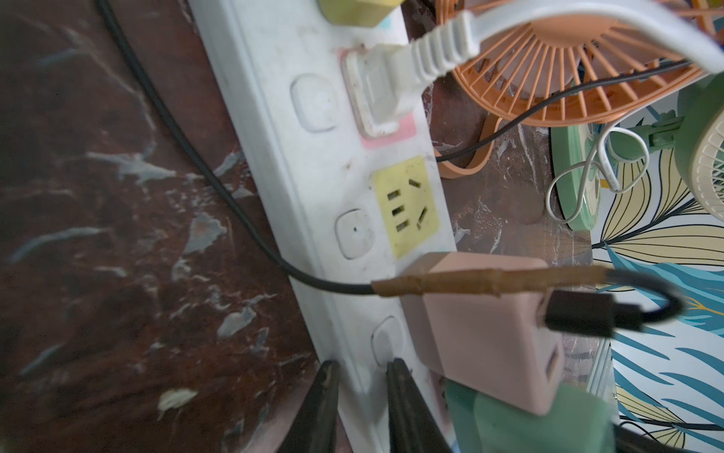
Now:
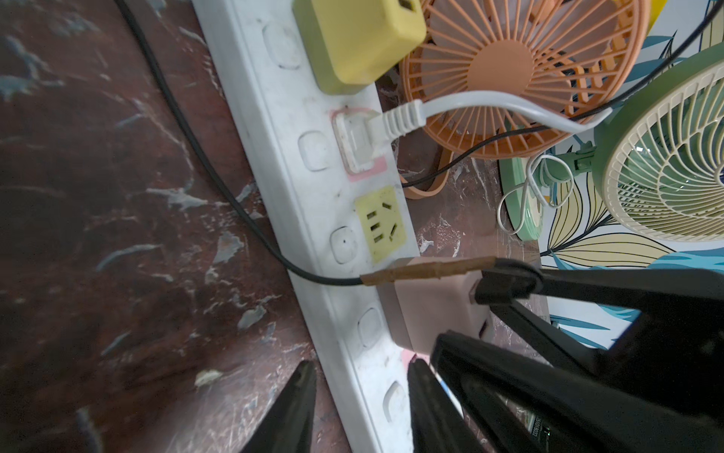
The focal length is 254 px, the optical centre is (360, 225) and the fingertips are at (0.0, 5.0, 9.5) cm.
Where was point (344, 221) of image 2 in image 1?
[356, 201]
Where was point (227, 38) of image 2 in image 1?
out of view
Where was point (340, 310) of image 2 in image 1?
[347, 320]
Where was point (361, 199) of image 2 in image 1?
[379, 174]
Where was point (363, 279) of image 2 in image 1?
[376, 288]
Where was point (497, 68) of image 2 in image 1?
out of view
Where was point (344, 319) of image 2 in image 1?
[353, 333]
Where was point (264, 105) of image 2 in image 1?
[239, 32]
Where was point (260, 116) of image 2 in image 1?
[235, 49]
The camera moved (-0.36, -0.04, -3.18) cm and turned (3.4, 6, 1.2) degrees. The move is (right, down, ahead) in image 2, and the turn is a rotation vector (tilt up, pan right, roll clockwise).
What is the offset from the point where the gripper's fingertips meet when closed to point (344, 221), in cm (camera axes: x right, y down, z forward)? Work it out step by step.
In image 1: (356, 201)
Lens distortion: small
With the camera's turn undone = (356, 201) rotated by (-3.4, -6, -1.2) degrees = (329, 216)
Disparity in x = 329 - 344 = -15 px
Pixels from centre = 329 - 360 = -31 px
Depth = (focal length * move right - pixels from centre * move ahead) / disparity = (254 * (-0.36) - (-31) * (-3.18)) / (-15) = (-91.44 - 98.58) / (-15) = -190.02 / (-15) = 12.7 cm
Right of the camera = (x - centre x) * depth / focal length = (344 - 360) * 12.7 / 254 = -0.8 cm
Down from the camera = (y - centre y) * depth / focal length = (221 - 225) * 12.7 / 254 = -0.2 cm
From the fingertips = (right, down, depth) - fingertips = (-0.8, -0.2, 12.7) - (0.0, 5.0, 9.5) = (-0.8, -5.2, 3.2) cm
Between the fingers? no
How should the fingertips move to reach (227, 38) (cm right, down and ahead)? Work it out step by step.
In image 1: out of view, so can't triangulate
Depth by eye: about 9.9 cm
Right of the camera: about -5.2 cm
Down from the camera: about -6.8 cm
From the fingertips = (right, down, depth) - fingertips = (-5.2, -6.8, 9.9) - (0.0, 5.0, 9.5) = (-5.2, -11.8, 0.4) cm
Between the fingers? no
